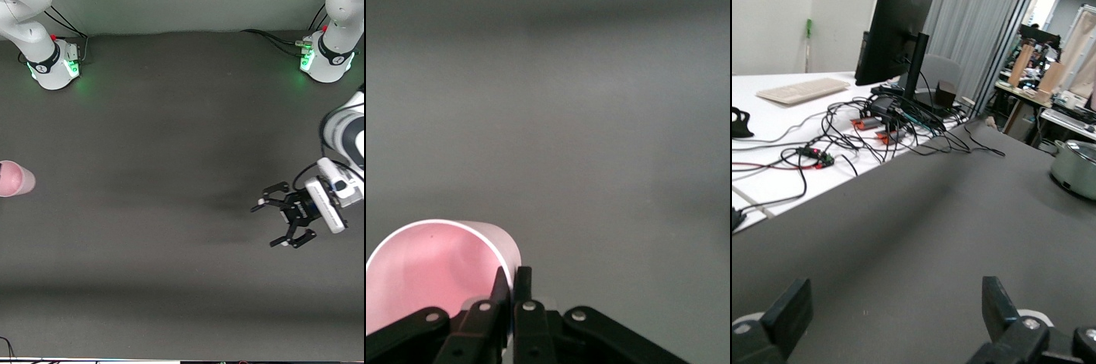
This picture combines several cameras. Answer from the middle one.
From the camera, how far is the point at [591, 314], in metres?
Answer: 0.112 m
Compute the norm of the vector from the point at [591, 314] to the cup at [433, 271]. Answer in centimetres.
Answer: 12.4 cm
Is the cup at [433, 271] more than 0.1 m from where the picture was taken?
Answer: yes
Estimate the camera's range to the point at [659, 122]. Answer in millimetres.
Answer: 538 mm
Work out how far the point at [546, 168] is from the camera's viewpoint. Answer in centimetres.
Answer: 54.1 cm
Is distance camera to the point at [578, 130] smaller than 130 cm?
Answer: yes
